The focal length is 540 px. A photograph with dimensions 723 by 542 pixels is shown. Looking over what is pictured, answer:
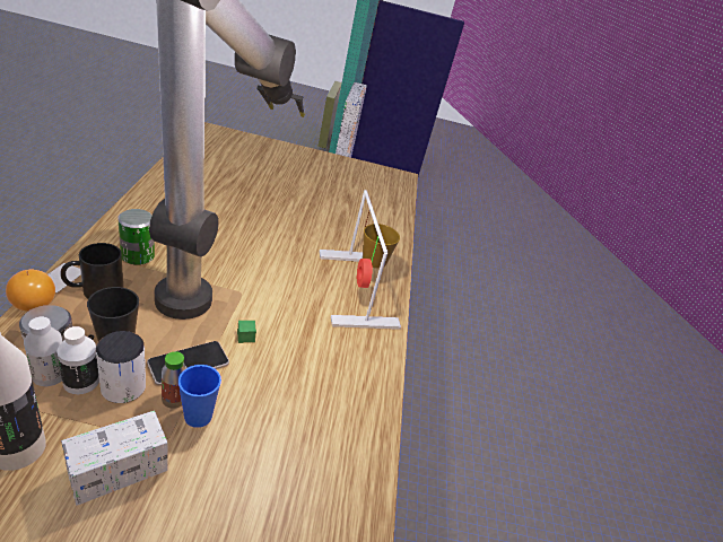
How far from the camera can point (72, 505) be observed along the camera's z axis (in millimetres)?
794

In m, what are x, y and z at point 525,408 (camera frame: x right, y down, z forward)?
(0.741, 0.619, 2.443)

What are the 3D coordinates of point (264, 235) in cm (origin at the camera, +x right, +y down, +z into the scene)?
(-25.6, -9.4, 143.6)

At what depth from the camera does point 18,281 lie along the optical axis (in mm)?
1021

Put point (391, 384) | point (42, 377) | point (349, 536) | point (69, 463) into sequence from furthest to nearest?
point (391, 384) > point (42, 377) > point (349, 536) > point (69, 463)

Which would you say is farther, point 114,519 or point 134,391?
point 134,391

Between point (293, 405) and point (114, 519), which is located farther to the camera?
point (293, 405)

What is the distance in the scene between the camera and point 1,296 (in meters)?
2.33

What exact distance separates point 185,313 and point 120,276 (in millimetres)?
156

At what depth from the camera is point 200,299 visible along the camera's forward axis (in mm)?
1139

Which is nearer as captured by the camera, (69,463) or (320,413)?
(69,463)

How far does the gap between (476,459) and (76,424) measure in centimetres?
165.1

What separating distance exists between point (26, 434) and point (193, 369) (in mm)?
252

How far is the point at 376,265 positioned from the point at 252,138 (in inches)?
33.28

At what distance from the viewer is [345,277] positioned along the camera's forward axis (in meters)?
1.36

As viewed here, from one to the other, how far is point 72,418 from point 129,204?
26.65 inches

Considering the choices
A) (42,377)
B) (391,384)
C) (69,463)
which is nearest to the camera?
(69,463)

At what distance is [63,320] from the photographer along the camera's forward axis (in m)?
1.02

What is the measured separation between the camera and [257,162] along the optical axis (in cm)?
175.3

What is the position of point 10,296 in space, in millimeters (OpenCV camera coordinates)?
(-660, 48, 1020)

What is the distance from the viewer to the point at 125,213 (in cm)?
119.7

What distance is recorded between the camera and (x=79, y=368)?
35.63 inches

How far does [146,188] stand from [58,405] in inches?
29.39
